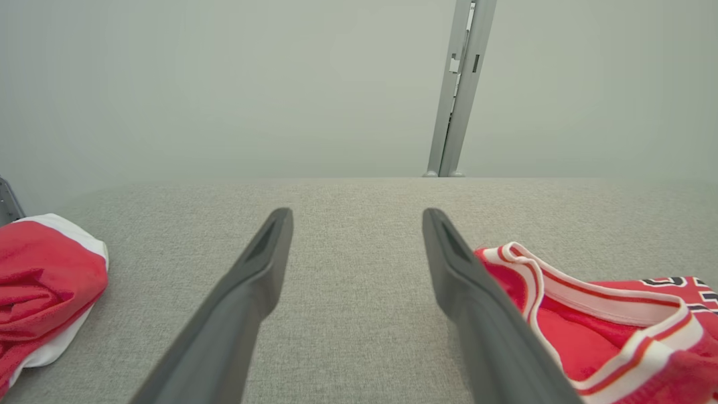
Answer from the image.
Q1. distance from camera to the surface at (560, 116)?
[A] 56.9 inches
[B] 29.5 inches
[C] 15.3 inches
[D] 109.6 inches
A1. [B]

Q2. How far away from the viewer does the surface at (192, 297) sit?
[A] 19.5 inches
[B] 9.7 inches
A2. [B]

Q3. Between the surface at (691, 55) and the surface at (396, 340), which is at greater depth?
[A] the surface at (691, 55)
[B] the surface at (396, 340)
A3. [A]

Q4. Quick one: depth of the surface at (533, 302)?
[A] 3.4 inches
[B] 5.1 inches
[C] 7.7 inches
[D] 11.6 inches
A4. [C]

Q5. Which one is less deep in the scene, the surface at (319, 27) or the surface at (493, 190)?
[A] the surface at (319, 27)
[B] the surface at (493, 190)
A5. [B]

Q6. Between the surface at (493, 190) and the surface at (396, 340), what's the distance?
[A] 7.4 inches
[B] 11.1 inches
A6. [B]

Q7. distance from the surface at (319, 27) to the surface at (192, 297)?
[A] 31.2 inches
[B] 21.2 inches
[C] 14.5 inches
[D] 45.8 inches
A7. [B]

